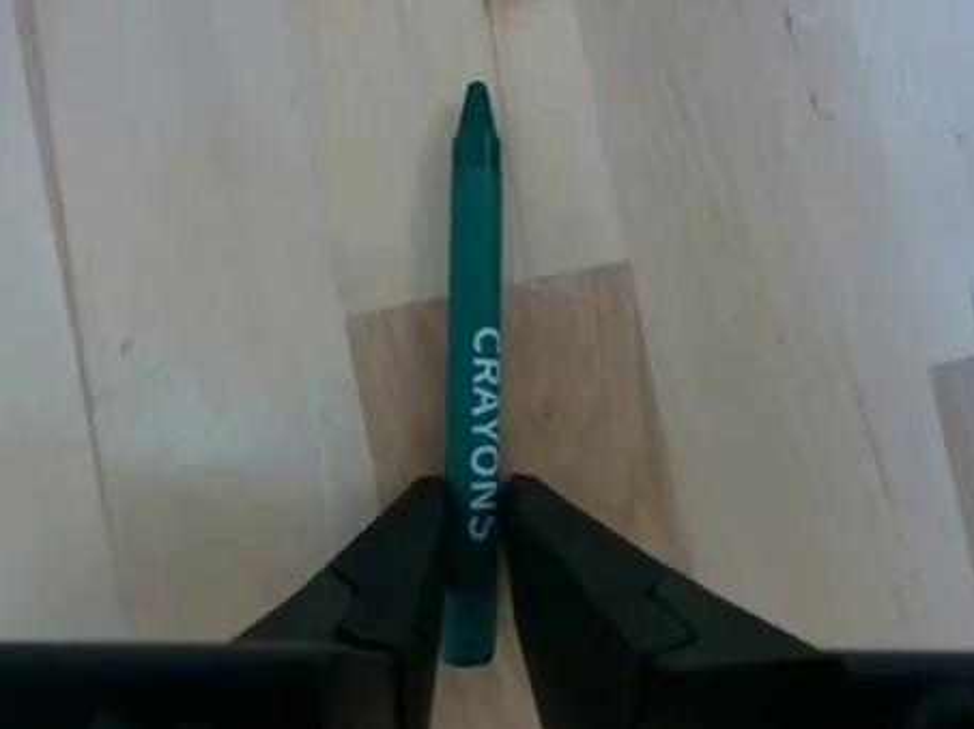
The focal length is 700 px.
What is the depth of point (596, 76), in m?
0.08
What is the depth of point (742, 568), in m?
0.09
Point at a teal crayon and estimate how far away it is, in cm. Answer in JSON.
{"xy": [476, 233], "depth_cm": 8.2}
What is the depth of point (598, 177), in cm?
8.4
